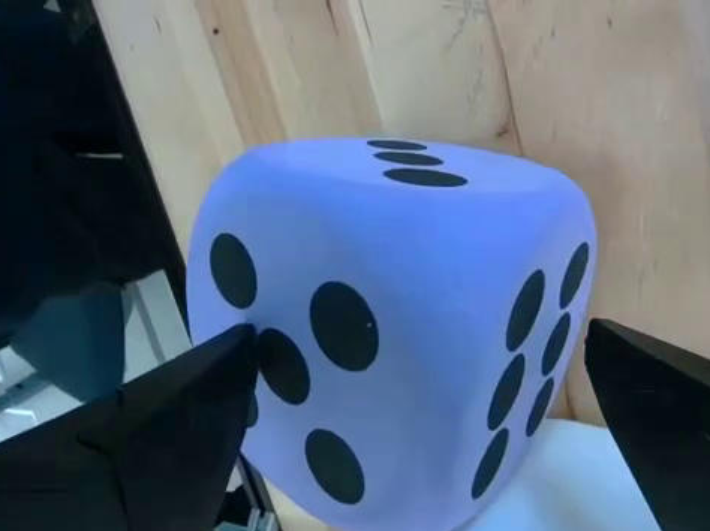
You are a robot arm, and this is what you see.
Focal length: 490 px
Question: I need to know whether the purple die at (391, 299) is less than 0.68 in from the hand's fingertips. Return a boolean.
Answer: false

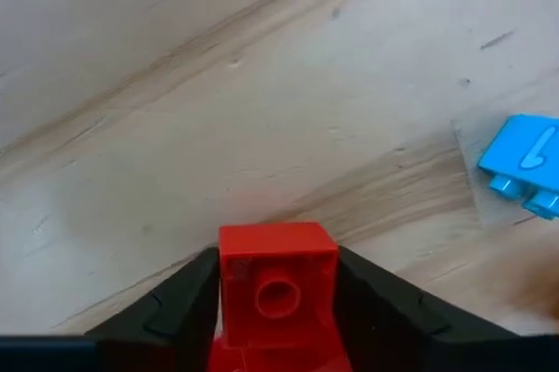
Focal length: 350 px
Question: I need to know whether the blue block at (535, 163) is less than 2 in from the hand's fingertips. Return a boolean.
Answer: false

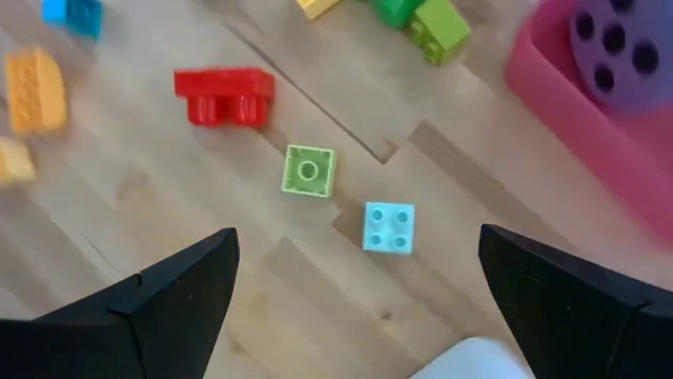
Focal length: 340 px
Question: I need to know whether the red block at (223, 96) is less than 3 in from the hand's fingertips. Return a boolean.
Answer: false

